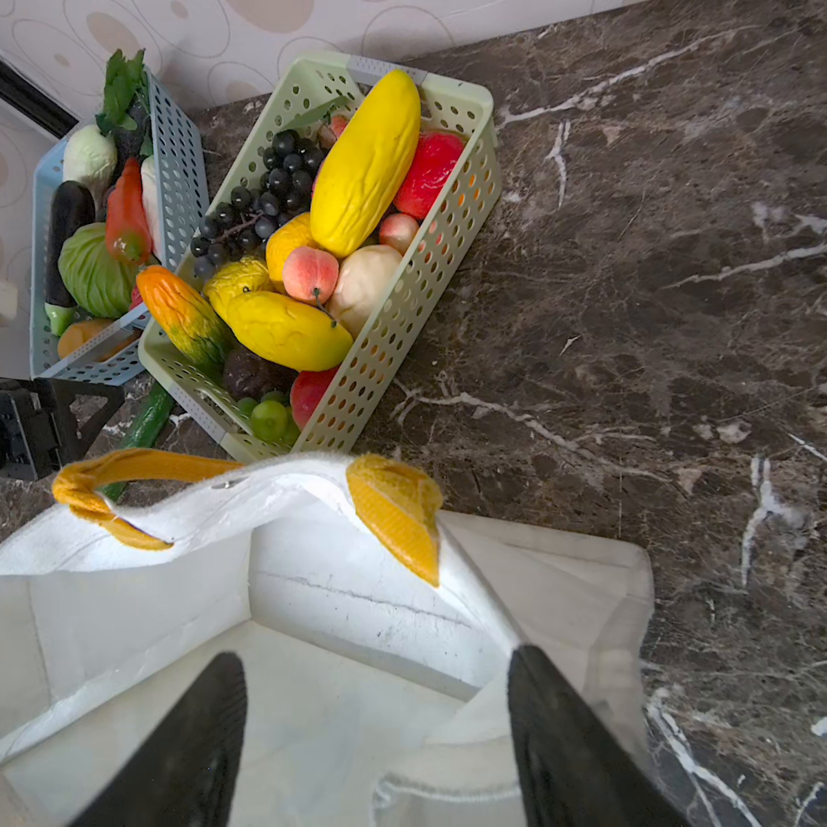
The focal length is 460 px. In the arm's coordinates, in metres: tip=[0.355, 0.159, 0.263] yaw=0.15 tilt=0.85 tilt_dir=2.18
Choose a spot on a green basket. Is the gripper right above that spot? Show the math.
Green basket: pixel (404, 300)
Spot straight below the gripper: (542, 584)
Offset right in the picture ≈ -0.069 m
Offset up in the picture ≈ 0.182 m
Picture right, in the arm's axes = (cos(yaw), sin(yaw)) = (cos(0.15), sin(0.15)) = (0.989, 0.149)
Picture up, in the arm's axes = (-sin(yaw), cos(yaw)) = (-0.149, 0.989)
Move = offset right * picture right + offset up * picture up = -0.069 * (0.989, 0.149) + 0.182 * (-0.149, 0.989) = (-0.095, 0.170) m
New position = tip + move = (0.355, 0.159) + (-0.095, 0.170) = (0.260, 0.329) m
Length of the move = sqrt((-0.095)^2 + 0.170^2) = 0.195 m
Lined up (within 0.02 m)? 0.195 >= 0.02, so no
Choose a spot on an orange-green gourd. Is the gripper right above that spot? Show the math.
Orange-green gourd: pixel (182, 322)
Spot straight below the gripper: (542, 584)
Offset right in the picture ≈ -0.259 m
Offset up in the picture ≈ 0.195 m
Picture right, in the arm's axes = (cos(yaw), sin(yaw)) = (cos(0.15), sin(0.15)) = (0.989, 0.149)
Picture up, in the arm's axes = (-sin(yaw), cos(yaw)) = (-0.149, 0.989)
Move = offset right * picture right + offset up * picture up = -0.259 * (0.989, 0.149) + 0.195 * (-0.149, 0.989) = (-0.285, 0.154) m
New position = tip + move = (0.355, 0.159) + (-0.285, 0.154) = (0.070, 0.313) m
Length of the move = sqrt((-0.285)^2 + 0.154^2) = 0.324 m
Lined up (within 0.02 m)? 0.324 >= 0.02, so no
